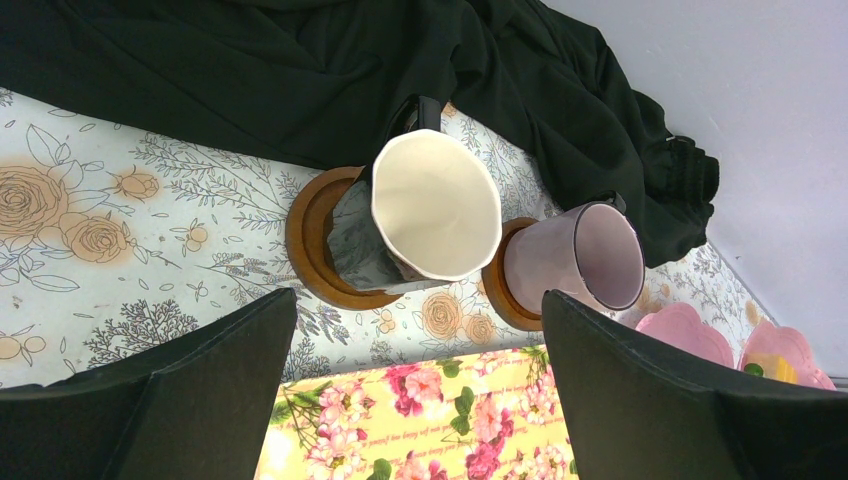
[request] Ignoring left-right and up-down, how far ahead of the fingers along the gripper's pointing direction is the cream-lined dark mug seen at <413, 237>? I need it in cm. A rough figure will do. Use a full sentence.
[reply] The gripper's remaining advance to be level with the cream-lined dark mug seen at <413, 237> is 12 centimeters.
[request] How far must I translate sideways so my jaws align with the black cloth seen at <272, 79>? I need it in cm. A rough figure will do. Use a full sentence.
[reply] The TCP must translate sideways to align with the black cloth seen at <272, 79>, by 10 centimeters left.
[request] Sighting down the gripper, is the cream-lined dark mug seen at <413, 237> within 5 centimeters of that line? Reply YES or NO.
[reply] NO
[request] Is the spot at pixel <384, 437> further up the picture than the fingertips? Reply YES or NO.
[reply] NO.
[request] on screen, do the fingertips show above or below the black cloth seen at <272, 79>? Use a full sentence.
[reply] In the picture, the fingertips are below the black cloth seen at <272, 79>.
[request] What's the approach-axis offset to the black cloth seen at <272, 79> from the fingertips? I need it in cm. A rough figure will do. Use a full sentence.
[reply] The remaining forward travel before the fingers are even with the black cloth seen at <272, 79> is 19 centimeters.
